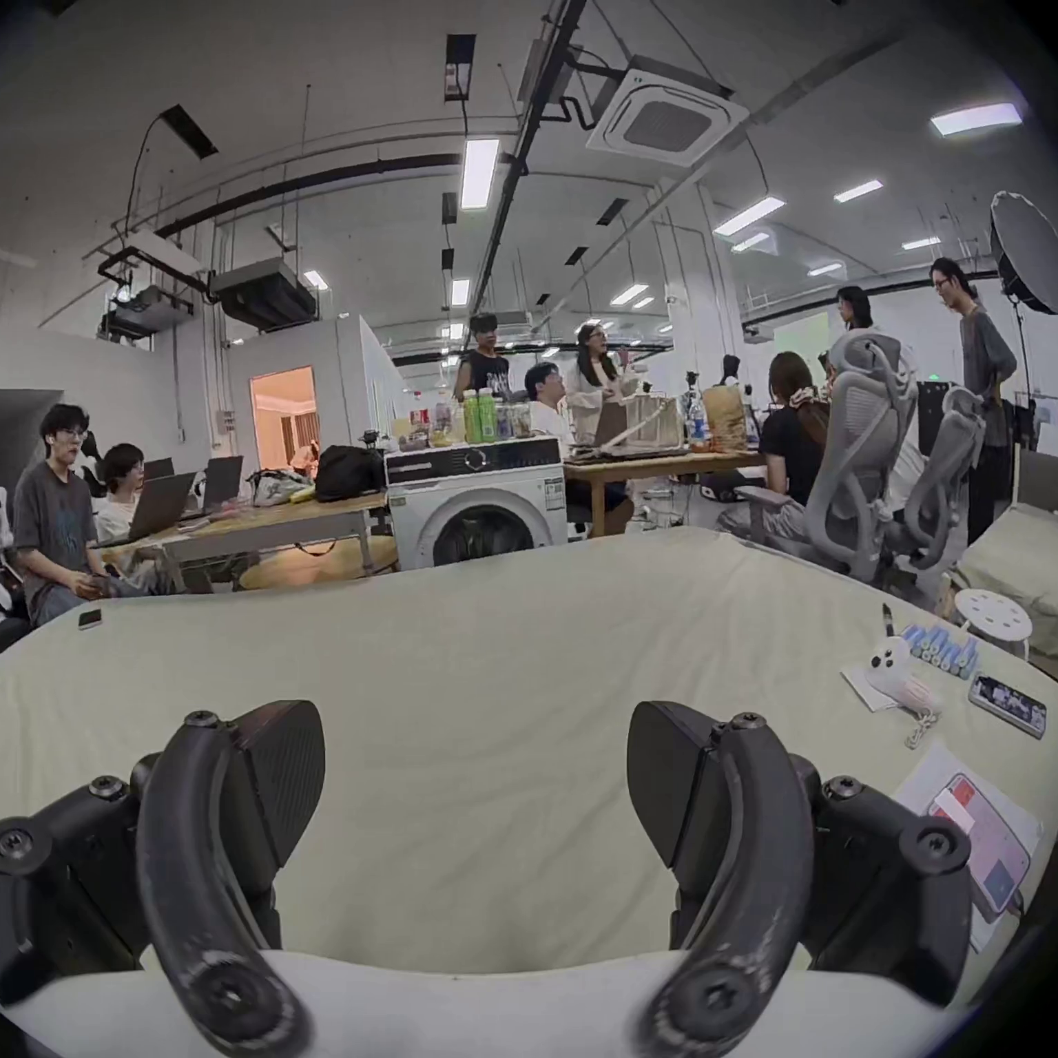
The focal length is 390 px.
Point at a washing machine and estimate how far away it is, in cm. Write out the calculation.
Location: (468, 501)
Endpoints: (391, 512), (564, 492)
Apparent size = sqrt((564 - 391)**2 + (512 - 492)**2) = 174 px
Actual size ~ 57.5 cm
Distance from the camera = focal length * actual size / apparent size = 390 * 57.5 / 174 = 128.9 cm
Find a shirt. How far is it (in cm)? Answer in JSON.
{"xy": [784, 439], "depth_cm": 108.3}
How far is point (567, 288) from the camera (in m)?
7.64
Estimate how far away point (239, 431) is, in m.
5.47
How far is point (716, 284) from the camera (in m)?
4.83
